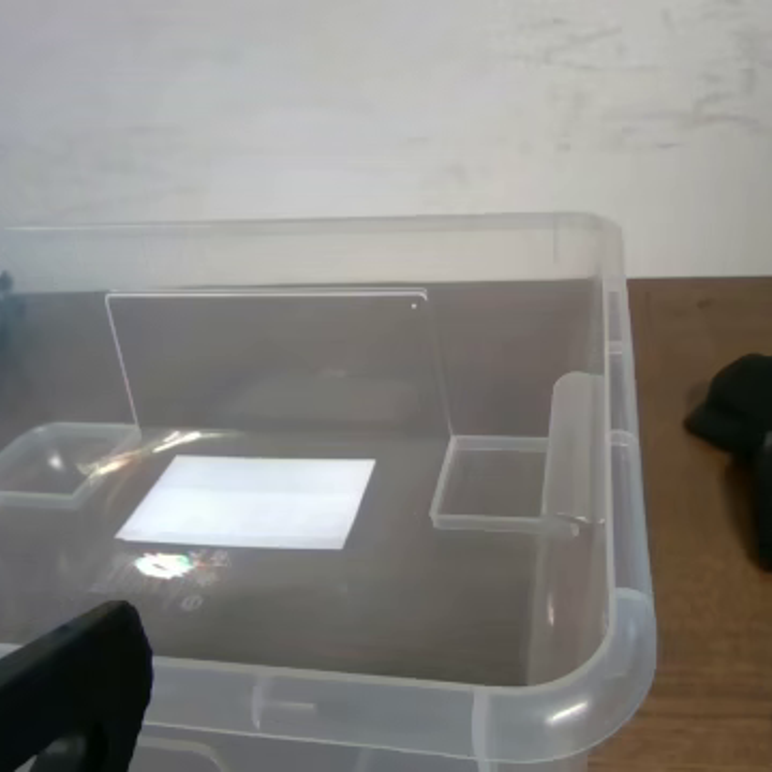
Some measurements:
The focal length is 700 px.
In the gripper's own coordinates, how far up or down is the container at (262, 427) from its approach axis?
Down: 0.133 metres

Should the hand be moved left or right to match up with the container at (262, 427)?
Left

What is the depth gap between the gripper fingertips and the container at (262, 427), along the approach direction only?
Approximately 0.309 metres

